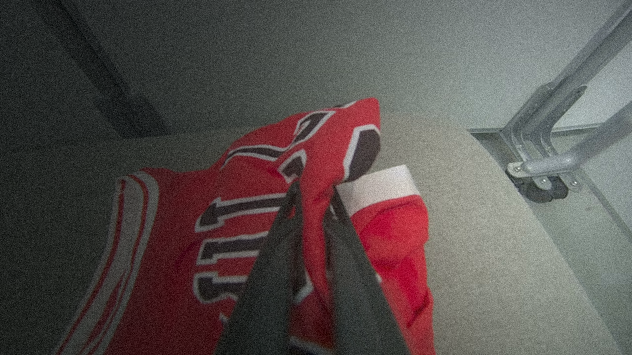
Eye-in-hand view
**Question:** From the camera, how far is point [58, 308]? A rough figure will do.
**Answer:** ~16 cm

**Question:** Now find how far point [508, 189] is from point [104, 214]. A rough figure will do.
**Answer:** ~39 cm

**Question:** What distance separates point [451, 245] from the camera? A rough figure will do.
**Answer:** ~21 cm

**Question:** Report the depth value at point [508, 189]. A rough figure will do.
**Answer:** ~25 cm

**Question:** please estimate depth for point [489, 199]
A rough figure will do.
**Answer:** ~24 cm

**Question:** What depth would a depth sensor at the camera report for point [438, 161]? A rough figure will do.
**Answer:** ~27 cm

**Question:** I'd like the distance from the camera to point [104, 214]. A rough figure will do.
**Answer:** ~21 cm

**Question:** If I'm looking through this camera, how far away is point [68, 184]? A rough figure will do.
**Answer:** ~23 cm

